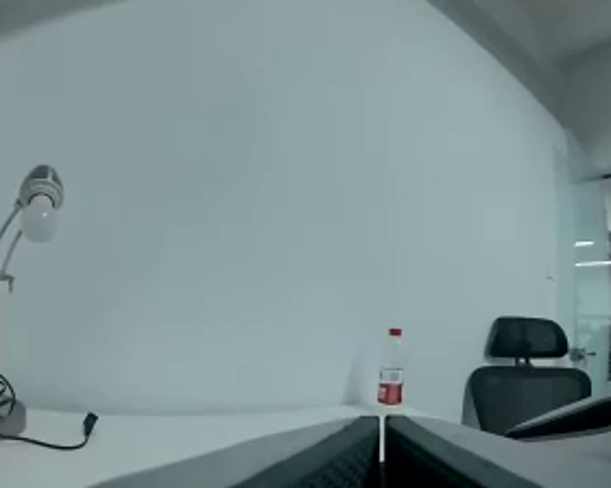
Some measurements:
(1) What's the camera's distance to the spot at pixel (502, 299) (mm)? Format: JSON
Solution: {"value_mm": 1237}
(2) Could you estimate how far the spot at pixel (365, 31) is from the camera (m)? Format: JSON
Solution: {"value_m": 1.062}
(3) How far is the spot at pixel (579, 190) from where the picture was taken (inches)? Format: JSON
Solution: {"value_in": 69.4}
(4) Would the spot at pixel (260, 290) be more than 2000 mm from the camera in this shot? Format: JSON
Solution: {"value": false}
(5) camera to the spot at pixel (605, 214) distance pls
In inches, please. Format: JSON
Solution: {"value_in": 74.1}
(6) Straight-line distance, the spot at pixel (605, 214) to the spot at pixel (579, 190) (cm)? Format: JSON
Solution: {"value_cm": 46.6}
